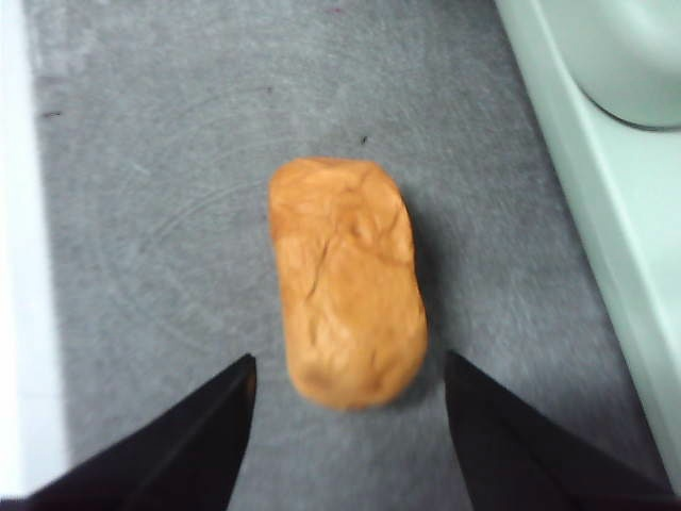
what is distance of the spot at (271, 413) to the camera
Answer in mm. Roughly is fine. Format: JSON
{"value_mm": 188}
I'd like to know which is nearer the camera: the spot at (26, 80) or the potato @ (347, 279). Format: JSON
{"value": "potato @ (347, 279)"}
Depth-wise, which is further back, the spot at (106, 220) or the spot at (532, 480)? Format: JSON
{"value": "spot at (106, 220)"}
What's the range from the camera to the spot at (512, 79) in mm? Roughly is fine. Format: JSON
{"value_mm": 221}
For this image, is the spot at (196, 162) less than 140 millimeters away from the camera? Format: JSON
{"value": false}
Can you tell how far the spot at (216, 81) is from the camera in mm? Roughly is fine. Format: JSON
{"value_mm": 223}
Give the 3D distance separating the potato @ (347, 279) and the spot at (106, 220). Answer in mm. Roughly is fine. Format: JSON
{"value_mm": 121}
